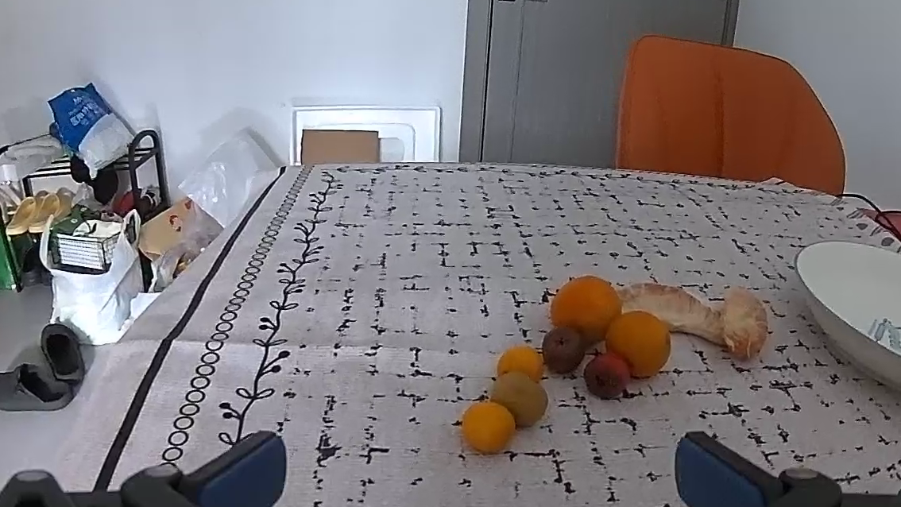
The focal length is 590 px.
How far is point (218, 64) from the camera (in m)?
1.621
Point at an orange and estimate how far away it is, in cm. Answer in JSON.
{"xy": [637, 337], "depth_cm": 31.7}
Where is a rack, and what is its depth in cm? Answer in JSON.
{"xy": [147, 147], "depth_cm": 166.8}
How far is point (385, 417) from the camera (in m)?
0.285
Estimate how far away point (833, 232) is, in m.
0.565
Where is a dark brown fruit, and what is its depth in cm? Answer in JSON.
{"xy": [562, 344], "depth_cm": 33.0}
